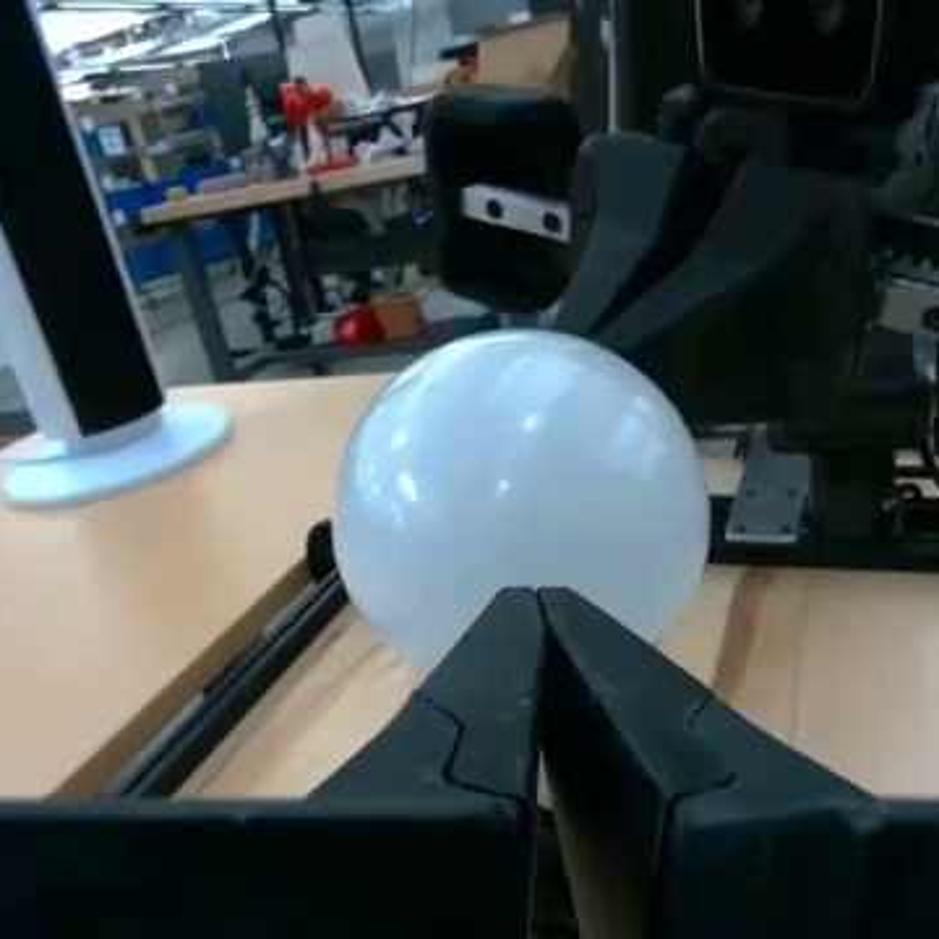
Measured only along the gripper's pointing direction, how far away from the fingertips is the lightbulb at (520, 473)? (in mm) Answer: 21
